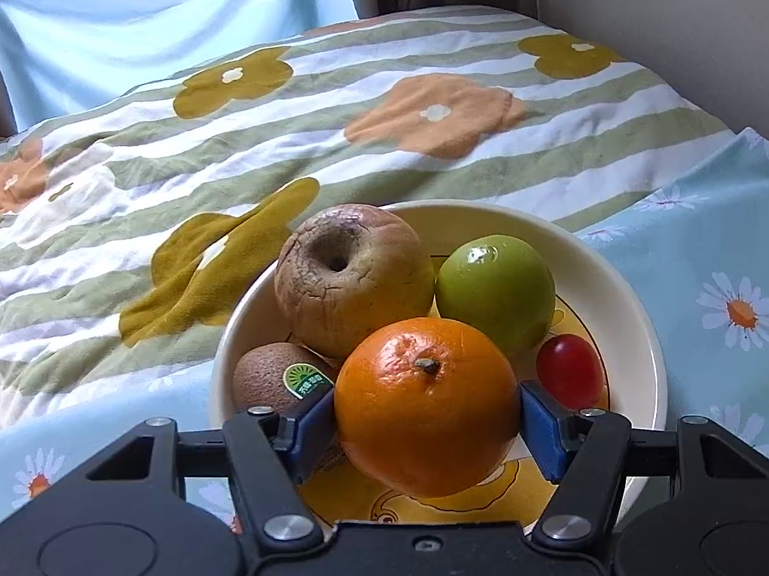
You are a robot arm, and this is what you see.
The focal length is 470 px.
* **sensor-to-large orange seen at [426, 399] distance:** 12.2 centimetres
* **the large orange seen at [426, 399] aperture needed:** 5.3 centimetres
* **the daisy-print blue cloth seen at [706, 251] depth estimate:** 27.0 centimetres
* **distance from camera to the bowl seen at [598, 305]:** 22.1 centimetres
